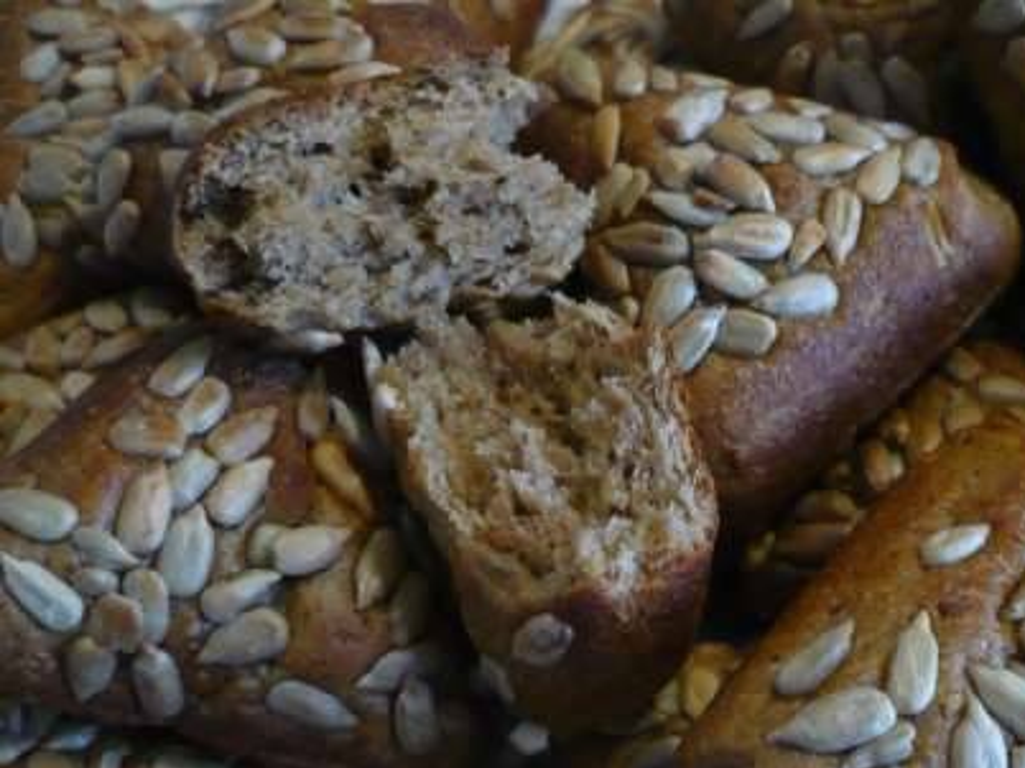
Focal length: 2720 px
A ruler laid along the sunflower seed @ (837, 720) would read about 1.1 centimetres.
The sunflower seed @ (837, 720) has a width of 0.5 centimetres.
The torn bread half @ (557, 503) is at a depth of 25.8 centimetres.
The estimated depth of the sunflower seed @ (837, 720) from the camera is 24.4 centimetres.
